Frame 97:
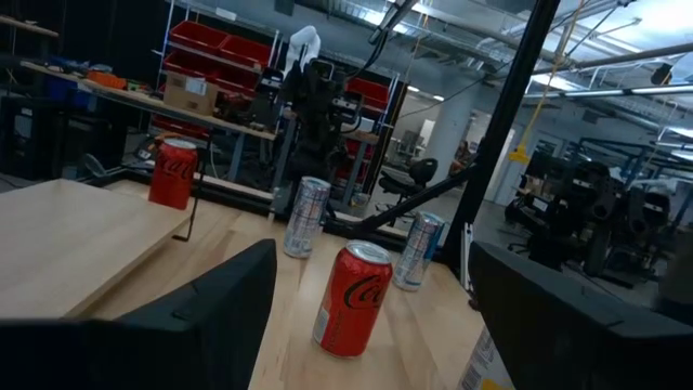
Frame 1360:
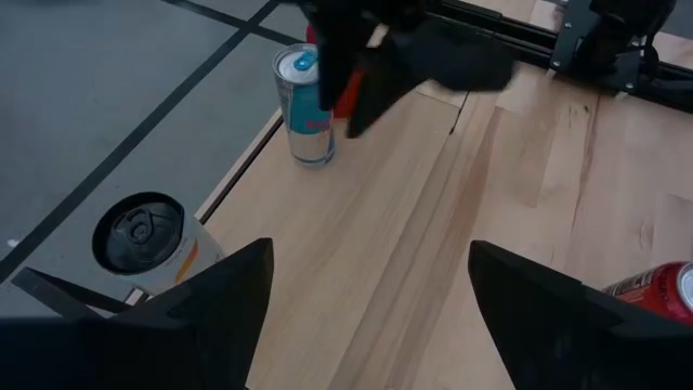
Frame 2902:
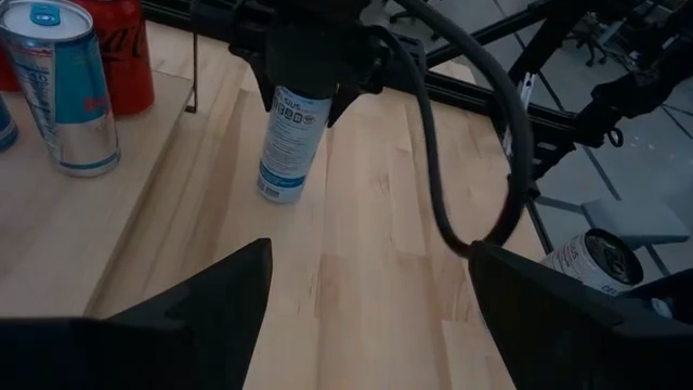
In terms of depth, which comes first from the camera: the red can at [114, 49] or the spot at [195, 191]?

The red can at [114, 49], by the look of it.

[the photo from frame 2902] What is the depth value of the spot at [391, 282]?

Maybe 0.40 m.

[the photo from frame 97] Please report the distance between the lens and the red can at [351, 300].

The red can at [351, 300] sits about 0.37 m away.

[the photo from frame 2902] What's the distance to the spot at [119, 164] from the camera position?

0.33 m or so.

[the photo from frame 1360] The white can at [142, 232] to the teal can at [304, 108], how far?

That's roughly 0.18 m.

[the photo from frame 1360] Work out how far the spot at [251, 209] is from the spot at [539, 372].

About 0.35 m, straight-line.

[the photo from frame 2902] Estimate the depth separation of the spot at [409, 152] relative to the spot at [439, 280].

Looks like 0.13 m.

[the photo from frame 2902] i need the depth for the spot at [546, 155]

0.78 m or so.

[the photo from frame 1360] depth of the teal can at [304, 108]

It's roughly 0.33 m from the lens.

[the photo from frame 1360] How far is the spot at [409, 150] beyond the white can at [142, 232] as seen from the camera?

By about 0.22 m.

